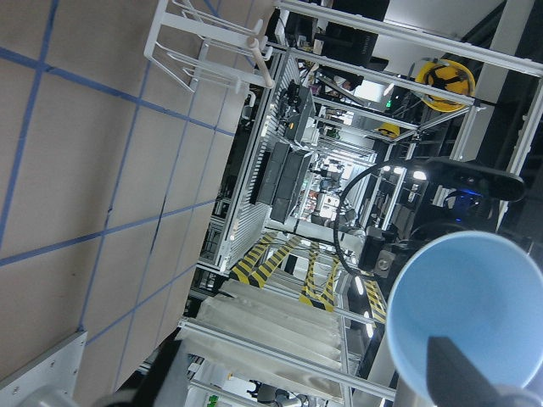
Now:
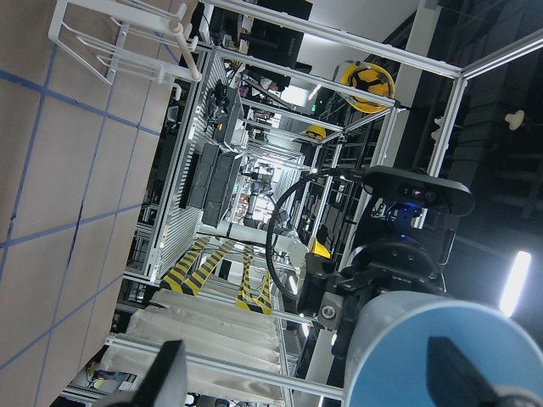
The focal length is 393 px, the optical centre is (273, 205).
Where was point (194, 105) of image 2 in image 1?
[267, 105]
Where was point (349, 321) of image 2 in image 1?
moved
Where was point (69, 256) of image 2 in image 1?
[152, 245]
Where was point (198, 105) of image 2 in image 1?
[271, 104]
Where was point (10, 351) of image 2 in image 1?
[102, 324]
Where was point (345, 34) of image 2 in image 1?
[421, 33]
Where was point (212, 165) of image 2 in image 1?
[282, 163]
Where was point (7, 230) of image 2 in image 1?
[104, 220]
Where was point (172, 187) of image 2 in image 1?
[244, 183]
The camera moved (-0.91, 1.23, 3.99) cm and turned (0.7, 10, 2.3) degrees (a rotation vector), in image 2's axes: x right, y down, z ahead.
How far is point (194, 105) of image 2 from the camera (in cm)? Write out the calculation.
In image 1: (267, 105)
Lens distortion: small
Corrected for the turn = (267, 105) rotated by (-0.7, -10, -2.3) degrees = (194, 110)
Parallax in y = 110 − 105 = 5 px, too small to triangulate
Depth ≈ 176.4 cm
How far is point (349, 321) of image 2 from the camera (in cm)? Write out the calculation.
In image 1: it moved, so can't triangulate
Depth ≈ 21.7 cm
